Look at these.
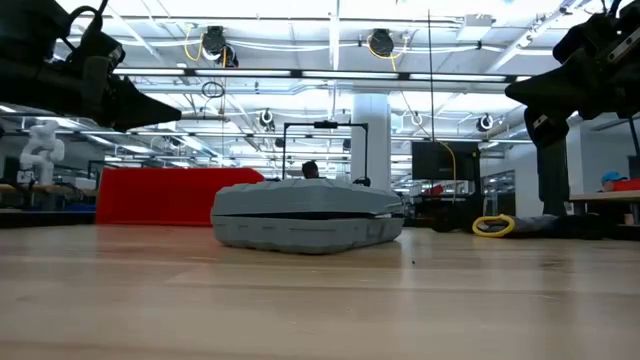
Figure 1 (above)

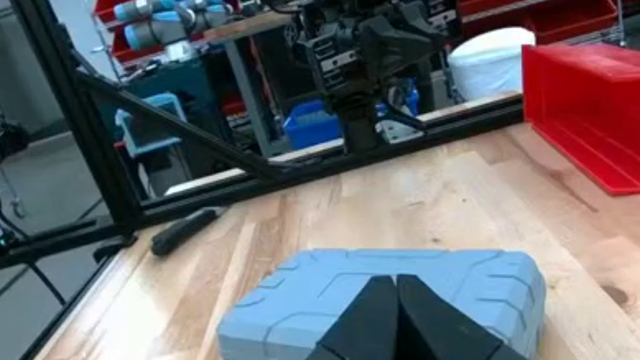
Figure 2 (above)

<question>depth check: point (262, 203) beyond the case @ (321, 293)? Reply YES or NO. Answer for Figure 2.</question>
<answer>YES</answer>
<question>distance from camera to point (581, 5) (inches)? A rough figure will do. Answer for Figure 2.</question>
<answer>139</answer>
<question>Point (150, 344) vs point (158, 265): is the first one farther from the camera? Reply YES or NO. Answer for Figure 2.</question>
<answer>NO</answer>
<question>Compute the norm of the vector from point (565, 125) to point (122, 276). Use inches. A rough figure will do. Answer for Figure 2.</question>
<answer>22</answer>
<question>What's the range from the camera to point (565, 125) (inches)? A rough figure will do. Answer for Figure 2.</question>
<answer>25</answer>
